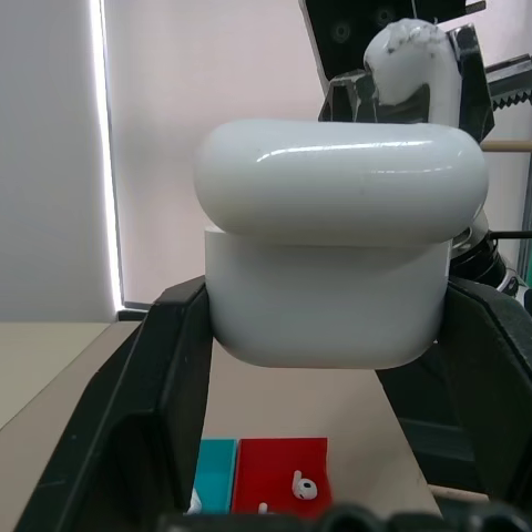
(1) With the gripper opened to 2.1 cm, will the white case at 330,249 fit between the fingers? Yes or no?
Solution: no
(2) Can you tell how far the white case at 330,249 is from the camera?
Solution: around 85 mm
